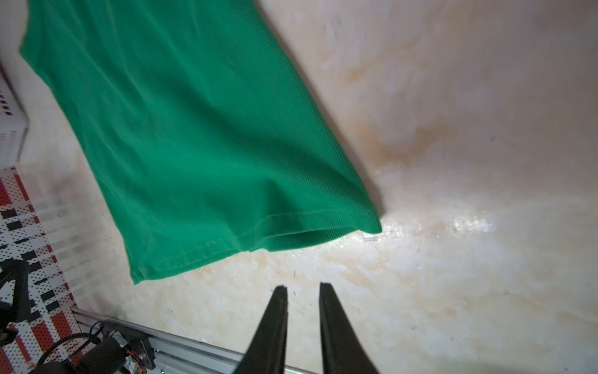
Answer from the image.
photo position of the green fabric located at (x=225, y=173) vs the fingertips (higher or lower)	Higher.
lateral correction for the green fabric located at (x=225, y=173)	Left.
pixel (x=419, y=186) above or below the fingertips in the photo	Above.
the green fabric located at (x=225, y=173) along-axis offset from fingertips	11 centimetres.
